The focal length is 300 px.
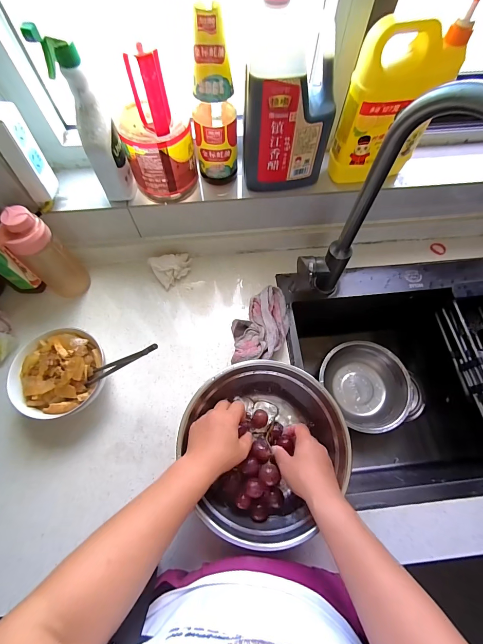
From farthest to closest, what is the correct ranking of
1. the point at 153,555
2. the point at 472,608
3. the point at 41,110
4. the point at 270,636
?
1. the point at 472,608
2. the point at 41,110
3. the point at 153,555
4. the point at 270,636

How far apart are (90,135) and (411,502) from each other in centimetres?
74.5

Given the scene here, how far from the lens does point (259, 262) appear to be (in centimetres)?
66.6

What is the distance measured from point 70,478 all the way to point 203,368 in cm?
28.1

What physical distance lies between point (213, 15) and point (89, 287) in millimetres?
500

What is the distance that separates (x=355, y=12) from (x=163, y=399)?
0.66m

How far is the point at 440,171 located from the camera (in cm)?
55.9

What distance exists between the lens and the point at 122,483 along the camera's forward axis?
1.639 feet

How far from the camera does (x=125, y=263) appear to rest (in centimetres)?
66.4

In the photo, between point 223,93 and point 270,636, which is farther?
point 223,93

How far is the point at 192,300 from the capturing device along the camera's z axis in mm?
631

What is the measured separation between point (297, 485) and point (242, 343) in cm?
25.3

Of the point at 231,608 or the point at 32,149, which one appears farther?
the point at 32,149

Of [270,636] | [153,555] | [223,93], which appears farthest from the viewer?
[223,93]

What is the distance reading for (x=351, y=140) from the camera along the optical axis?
0.49 meters

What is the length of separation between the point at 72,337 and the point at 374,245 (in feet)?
2.16

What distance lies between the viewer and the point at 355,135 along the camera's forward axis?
479 mm

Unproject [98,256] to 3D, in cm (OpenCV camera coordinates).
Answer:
(-31.1, -14.3, 65.4)

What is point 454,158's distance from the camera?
21.77 inches

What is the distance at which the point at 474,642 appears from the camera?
3.695ft

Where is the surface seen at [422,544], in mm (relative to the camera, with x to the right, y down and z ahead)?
(279, 343, 464)

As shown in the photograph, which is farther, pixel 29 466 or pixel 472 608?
pixel 472 608

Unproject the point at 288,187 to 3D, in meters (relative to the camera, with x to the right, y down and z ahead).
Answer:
(0.088, -0.253, 0.564)
